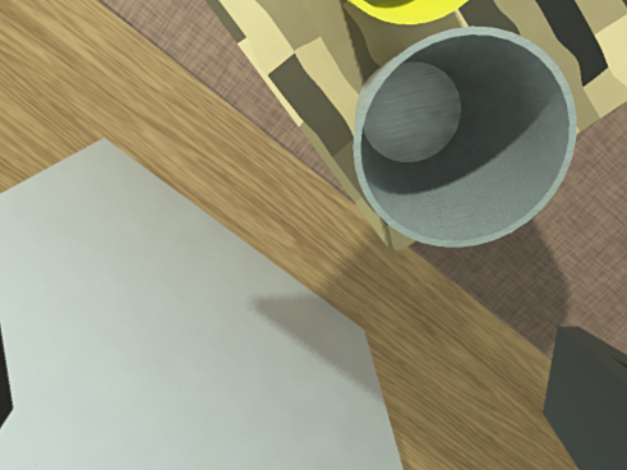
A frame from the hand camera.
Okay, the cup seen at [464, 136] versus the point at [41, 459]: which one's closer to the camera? the cup seen at [464, 136]
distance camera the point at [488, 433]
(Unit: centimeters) 147.1 centimeters
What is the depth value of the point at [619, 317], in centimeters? 38.5 centimeters
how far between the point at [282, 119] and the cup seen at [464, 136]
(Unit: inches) 4.1 inches
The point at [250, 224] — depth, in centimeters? 124.8 centimeters
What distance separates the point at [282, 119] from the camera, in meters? 0.329 meters
